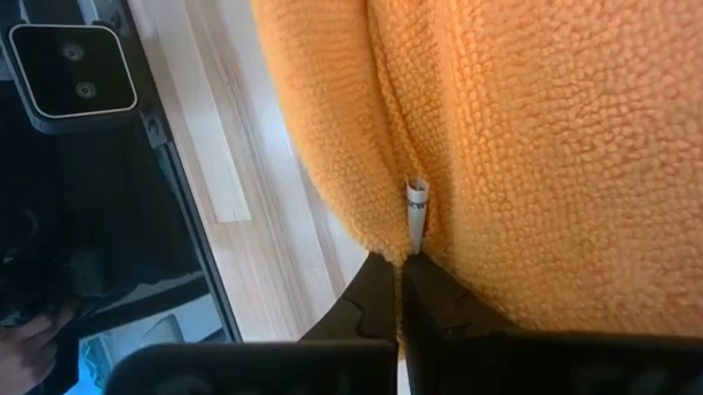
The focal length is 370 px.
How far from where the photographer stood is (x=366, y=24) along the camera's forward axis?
0.102 meters

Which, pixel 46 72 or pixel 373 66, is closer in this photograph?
pixel 373 66

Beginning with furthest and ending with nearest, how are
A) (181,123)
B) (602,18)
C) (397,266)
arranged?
(181,123) → (397,266) → (602,18)

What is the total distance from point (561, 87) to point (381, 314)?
0.060 metres

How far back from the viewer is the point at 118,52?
0.620 ft

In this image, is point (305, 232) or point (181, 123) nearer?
point (305, 232)

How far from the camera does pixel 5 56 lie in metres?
0.163

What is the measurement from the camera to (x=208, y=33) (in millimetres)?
157

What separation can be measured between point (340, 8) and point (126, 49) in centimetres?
15.2

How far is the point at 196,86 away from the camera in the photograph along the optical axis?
0.573 feet

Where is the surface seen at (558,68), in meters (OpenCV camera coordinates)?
(0.043, -0.027, 0.077)

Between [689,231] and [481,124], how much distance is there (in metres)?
0.046

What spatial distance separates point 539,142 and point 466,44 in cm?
2.8

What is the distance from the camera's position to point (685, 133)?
70 millimetres

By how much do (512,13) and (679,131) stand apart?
0.131 feet

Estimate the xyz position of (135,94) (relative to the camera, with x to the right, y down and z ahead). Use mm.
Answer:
(-113, -54, 193)

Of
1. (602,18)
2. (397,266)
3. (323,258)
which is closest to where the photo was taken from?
(602,18)

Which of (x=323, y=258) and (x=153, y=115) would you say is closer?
(x=323, y=258)

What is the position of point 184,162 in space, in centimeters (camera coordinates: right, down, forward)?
(-9.2, -2.0, 20.4)

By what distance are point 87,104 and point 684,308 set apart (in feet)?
0.762

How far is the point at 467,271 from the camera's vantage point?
0.323 ft

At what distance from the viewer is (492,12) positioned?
81mm

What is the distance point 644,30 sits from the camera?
2.72 inches
